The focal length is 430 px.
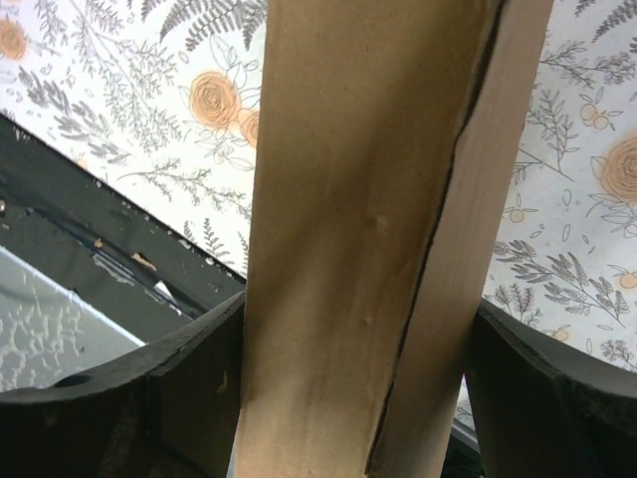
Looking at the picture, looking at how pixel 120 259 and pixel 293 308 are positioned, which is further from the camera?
pixel 120 259

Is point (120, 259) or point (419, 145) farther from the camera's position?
point (120, 259)

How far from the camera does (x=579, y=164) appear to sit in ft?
0.86

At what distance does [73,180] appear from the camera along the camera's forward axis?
15.14 inches

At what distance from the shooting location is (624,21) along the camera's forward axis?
0.753 feet

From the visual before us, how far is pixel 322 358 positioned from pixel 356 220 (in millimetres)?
38

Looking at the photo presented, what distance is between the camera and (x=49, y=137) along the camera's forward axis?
37.8 centimetres

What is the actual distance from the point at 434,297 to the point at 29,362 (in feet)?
1.70

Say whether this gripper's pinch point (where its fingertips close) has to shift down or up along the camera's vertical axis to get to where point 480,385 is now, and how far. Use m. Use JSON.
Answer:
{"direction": "down", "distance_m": 0.018}

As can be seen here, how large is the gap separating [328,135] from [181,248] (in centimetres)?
30.1

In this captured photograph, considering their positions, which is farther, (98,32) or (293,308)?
(98,32)

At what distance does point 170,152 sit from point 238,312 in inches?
10.27

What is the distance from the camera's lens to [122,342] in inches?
16.97

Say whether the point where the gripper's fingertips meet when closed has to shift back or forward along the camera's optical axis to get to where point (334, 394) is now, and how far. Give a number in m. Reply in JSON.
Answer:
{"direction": "back", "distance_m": 0.036}

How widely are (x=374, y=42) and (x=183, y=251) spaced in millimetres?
316

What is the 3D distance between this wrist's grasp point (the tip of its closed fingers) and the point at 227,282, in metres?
0.24

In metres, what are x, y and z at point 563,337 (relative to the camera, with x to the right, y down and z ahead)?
(0.182, 0.073, 0.301)

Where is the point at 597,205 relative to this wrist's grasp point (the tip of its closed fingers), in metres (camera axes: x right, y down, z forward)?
(0.170, -0.042, 0.117)

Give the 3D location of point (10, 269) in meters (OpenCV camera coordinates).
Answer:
(-0.297, 0.030, 0.442)

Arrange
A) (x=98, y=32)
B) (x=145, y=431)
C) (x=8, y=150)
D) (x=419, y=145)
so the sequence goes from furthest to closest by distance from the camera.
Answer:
1. (x=8, y=150)
2. (x=98, y=32)
3. (x=419, y=145)
4. (x=145, y=431)

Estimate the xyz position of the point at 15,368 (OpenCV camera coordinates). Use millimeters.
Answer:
(-327, 141, 492)

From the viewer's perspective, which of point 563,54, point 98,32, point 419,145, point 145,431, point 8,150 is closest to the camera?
point 145,431

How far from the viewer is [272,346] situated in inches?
4.68

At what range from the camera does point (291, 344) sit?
0.380ft

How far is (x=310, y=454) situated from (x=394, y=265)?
62 millimetres

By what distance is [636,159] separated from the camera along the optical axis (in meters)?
0.25

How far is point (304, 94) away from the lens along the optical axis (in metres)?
0.10
